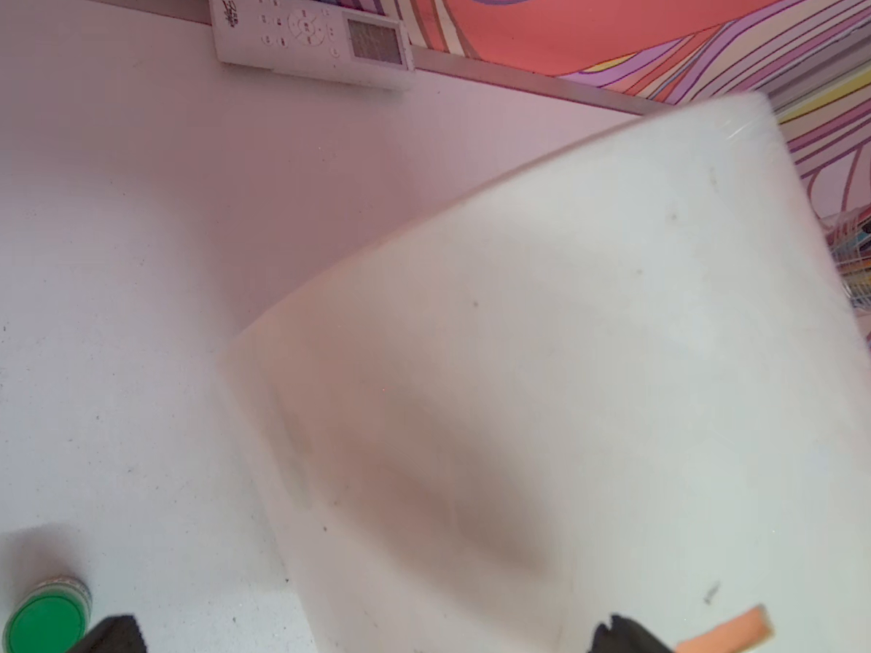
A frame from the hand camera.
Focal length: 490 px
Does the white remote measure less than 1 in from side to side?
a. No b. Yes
a
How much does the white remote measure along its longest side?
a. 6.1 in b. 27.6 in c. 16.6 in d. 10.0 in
a
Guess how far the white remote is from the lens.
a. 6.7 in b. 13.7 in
b
